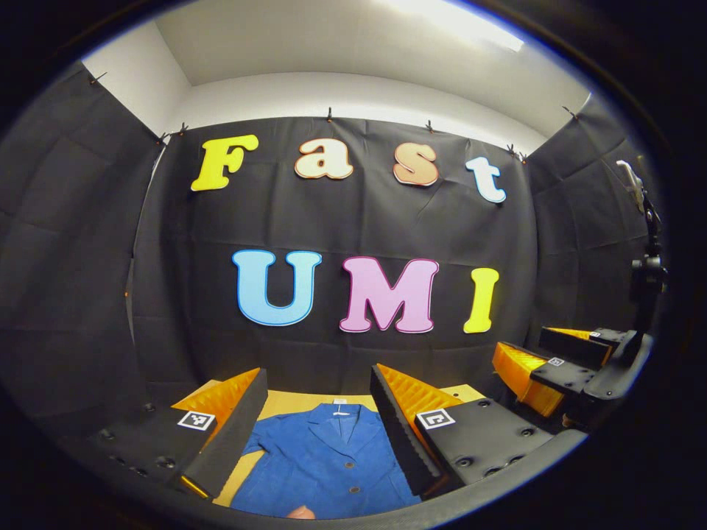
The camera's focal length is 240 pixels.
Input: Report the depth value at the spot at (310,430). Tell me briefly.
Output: That's 51.7cm.
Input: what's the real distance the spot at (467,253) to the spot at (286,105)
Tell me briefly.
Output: Straight line: 126.6cm.
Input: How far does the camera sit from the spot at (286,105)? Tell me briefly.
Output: Close to 99.5cm.
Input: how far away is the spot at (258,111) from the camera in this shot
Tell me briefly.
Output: 96.8cm, roughly.
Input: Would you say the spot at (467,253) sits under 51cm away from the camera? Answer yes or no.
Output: No
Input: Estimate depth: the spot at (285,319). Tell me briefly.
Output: Roughly 81.2cm from the viewpoint.
